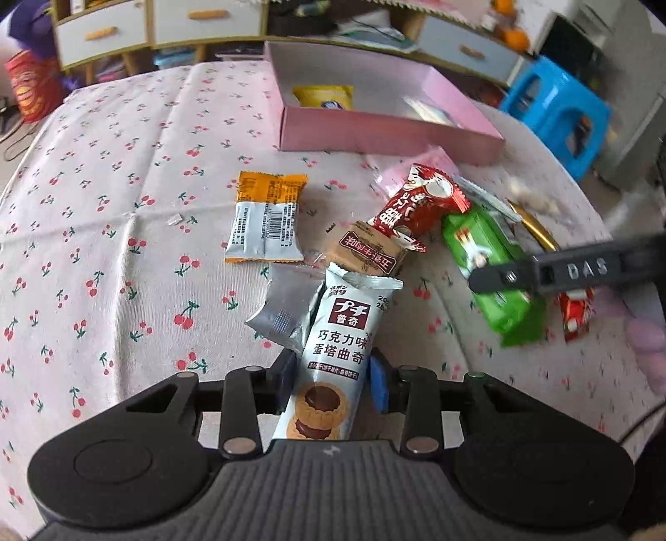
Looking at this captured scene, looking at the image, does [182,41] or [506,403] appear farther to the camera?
[182,41]

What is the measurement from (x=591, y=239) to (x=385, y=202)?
12.73 inches

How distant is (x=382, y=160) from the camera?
0.902 ft

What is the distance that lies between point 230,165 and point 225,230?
0.070 meters

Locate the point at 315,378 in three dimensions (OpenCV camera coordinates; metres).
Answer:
(-0.006, 0.041, 0.132)

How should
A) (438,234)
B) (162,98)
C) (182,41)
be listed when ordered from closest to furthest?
(438,234) < (162,98) < (182,41)

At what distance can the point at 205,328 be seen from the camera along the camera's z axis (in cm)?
16.6

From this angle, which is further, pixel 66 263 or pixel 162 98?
pixel 162 98

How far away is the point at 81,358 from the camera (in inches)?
5.44

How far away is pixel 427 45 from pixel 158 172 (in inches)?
44.17

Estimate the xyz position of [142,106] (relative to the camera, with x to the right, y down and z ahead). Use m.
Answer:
(-0.215, -0.203, 0.265)

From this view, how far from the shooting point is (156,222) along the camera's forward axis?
194 millimetres

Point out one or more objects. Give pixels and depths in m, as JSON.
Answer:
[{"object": "blue stool", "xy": [558, 108], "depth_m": 0.680}, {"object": "silver packet", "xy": [279, 321], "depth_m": 0.150}, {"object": "brown packet", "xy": [366, 250], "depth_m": 0.188}, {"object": "red packet", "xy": [416, 204], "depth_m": 0.200}, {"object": "orange-silver packet", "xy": [267, 221], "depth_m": 0.196}, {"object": "white chocolate-tart cookie packet", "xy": [339, 350], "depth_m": 0.138}]

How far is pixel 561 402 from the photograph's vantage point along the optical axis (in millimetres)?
181

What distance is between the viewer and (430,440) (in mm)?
61

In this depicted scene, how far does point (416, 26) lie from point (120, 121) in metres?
1.074

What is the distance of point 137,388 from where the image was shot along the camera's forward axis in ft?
0.459

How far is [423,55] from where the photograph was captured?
0.888m
